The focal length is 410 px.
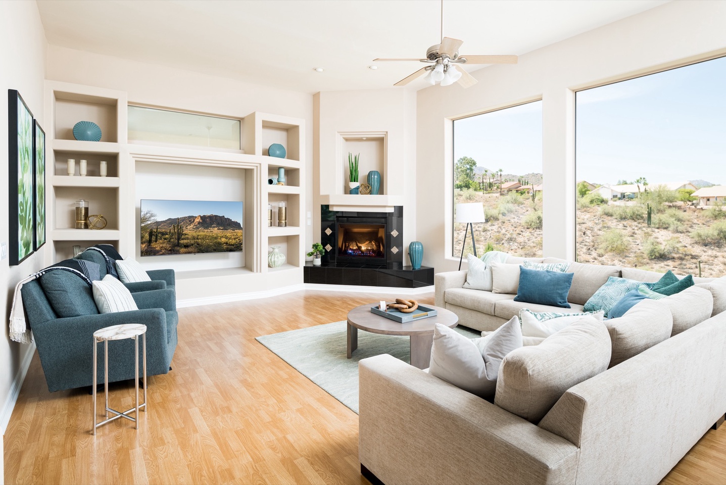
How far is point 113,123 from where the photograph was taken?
5145mm

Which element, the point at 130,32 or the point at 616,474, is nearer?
the point at 616,474

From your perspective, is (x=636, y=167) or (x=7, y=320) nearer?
(x=7, y=320)

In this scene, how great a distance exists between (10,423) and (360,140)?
5.66 metres

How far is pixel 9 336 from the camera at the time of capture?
2600 mm

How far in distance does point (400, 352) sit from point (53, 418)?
245 cm

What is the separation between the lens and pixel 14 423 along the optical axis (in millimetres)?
2385

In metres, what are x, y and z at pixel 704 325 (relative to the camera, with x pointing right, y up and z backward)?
(1.68, -0.41, -2.04)

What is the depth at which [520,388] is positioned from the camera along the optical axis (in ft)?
4.37

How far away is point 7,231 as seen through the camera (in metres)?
2.56

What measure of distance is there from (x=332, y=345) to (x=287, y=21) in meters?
3.27

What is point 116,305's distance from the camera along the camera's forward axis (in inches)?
112

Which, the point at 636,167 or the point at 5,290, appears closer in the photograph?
the point at 5,290

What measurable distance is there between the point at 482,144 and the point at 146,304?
15.5 feet

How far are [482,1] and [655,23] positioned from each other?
1654 mm

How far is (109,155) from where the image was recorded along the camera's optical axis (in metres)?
5.04

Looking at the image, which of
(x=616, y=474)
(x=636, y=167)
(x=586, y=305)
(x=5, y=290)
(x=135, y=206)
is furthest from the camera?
(x=135, y=206)

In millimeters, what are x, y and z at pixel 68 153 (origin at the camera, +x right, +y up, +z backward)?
(-3466, 1043, -4863)

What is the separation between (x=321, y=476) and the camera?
77.2 inches

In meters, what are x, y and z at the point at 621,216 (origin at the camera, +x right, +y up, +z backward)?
(2.72, 0.27, -4.35)

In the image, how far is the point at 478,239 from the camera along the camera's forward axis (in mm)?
5980

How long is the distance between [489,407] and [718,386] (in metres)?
1.66

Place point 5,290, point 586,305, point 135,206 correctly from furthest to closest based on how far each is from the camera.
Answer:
point 135,206, point 586,305, point 5,290
